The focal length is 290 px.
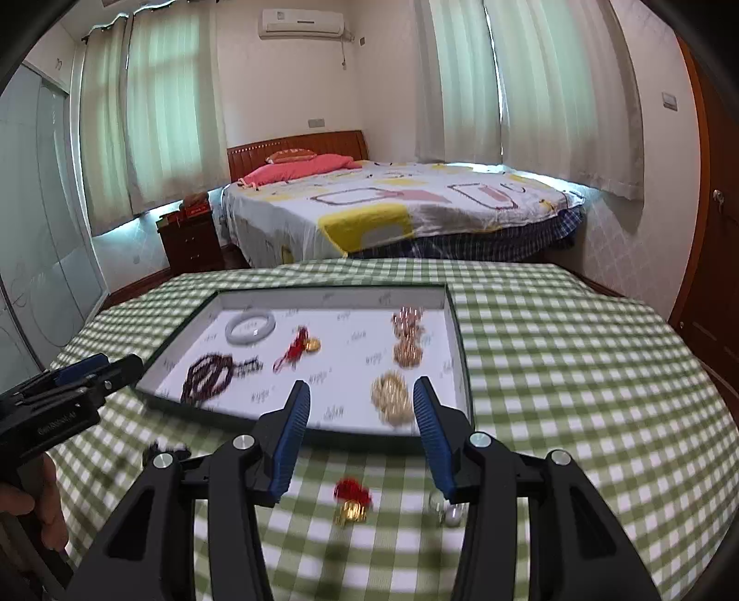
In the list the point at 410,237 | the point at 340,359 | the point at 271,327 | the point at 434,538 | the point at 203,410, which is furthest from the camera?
the point at 410,237

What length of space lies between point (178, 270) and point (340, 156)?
159.7 cm

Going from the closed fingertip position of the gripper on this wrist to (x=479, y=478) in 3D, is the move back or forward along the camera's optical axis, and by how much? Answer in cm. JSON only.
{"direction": "back", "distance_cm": 6.5}

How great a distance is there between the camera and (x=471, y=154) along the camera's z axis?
4.938ft

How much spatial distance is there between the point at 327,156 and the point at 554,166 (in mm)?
1713

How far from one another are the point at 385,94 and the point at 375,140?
20.34 inches

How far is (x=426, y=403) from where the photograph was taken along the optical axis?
0.103m

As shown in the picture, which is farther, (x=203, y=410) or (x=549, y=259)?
(x=549, y=259)

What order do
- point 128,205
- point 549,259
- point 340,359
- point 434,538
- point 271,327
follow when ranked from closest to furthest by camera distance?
point 434,538, point 340,359, point 271,327, point 549,259, point 128,205

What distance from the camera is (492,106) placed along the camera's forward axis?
48.26 inches

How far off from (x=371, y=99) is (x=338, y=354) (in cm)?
288.1

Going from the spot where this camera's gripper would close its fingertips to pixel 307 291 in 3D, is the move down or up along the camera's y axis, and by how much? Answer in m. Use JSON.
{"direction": "up", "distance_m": 0.071}

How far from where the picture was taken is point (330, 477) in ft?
0.593

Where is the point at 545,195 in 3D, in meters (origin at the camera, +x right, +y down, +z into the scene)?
(0.846, -0.559, 0.996)

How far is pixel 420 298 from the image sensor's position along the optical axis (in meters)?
0.344

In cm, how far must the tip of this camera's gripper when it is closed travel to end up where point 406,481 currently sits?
9.5

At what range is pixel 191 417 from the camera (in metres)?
0.218

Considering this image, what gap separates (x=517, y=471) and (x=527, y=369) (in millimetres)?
217

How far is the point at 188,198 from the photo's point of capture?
175.9 cm

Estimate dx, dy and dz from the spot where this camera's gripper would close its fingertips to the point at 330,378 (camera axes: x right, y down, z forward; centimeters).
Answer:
(-2.9, 2.1, 13.8)

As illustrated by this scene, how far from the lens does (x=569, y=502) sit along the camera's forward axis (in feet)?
0.147

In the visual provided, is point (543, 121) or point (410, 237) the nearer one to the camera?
point (410, 237)

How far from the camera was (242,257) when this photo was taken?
2.148 metres

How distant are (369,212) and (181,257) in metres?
1.905

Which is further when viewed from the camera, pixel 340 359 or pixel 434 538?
pixel 340 359

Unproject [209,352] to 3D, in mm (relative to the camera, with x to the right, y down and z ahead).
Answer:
(-187, 42, 316)

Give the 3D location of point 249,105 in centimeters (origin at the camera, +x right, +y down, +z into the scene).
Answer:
(-98.7, -191.1, 186.5)
